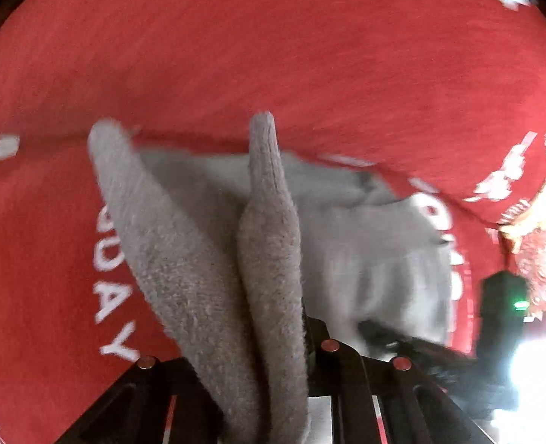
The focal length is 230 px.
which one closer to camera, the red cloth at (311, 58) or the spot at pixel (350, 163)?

The red cloth at (311, 58).

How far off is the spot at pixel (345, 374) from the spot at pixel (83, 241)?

8.3 in.

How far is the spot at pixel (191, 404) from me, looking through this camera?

2.0 in.

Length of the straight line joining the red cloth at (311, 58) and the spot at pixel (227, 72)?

2.4 in.

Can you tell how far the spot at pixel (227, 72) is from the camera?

5.7 in.

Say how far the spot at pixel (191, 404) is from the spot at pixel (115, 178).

3.7 in.

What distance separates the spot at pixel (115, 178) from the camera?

3.3 in.

